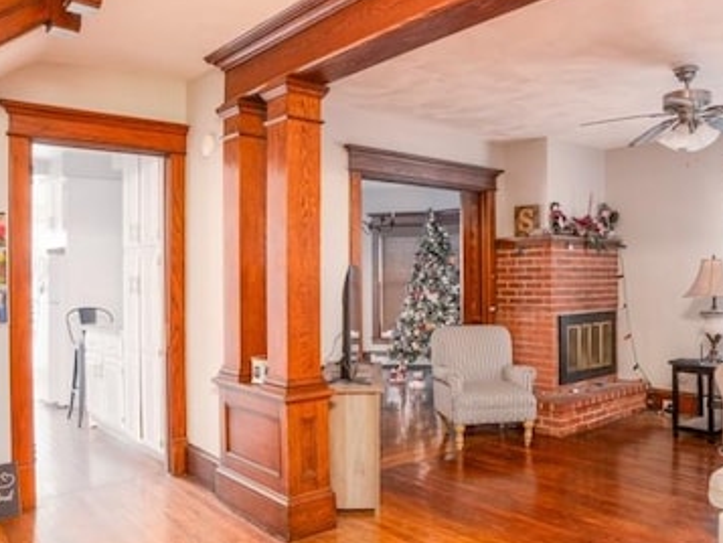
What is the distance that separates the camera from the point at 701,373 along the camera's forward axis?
519 cm

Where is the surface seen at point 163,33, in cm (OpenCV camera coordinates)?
(-101, -122, 346)

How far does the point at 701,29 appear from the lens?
3192 millimetres

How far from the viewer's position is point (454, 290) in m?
7.45

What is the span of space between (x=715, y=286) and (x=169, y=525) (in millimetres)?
4354

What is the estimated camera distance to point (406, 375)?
7515 mm

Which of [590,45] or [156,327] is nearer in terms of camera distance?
[590,45]

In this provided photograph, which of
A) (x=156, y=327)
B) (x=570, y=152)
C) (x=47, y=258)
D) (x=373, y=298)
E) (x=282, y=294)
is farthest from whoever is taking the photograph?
(x=373, y=298)

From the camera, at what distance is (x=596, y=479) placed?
13.4ft

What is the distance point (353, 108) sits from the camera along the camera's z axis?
16.0ft

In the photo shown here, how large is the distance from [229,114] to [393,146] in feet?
5.40

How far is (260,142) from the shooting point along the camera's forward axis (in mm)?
3811

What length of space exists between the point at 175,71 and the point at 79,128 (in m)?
0.66

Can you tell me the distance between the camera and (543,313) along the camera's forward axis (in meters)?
5.56

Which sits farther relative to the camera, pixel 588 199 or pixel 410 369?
pixel 410 369

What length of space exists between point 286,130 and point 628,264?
417cm

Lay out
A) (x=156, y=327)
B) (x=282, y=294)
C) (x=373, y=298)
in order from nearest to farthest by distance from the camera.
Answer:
(x=282, y=294), (x=156, y=327), (x=373, y=298)

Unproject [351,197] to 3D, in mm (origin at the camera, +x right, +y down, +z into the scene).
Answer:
(-61, -541, 4822)

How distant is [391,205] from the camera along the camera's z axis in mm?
8322

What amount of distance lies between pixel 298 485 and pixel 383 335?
4.90 m

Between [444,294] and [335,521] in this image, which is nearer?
[335,521]

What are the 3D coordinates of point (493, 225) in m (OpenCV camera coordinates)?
(1.21, -0.41, 5.89)

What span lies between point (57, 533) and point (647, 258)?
523 cm
